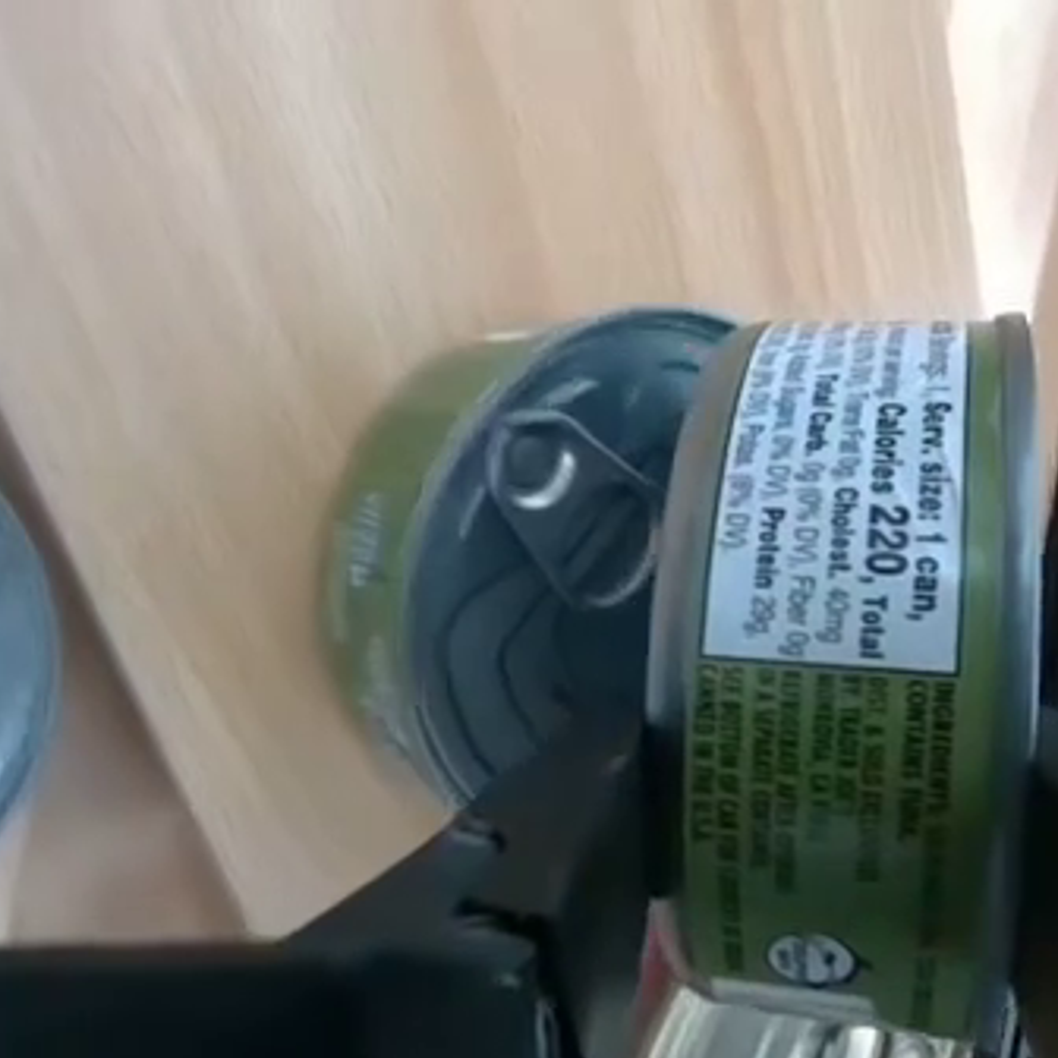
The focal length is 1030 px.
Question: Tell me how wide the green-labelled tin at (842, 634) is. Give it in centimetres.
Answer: Maybe 3.3 centimetres.

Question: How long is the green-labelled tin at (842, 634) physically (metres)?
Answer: Approximately 0.069 metres.

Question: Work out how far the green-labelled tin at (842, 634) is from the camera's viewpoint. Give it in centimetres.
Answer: About 8.9 centimetres from the camera.

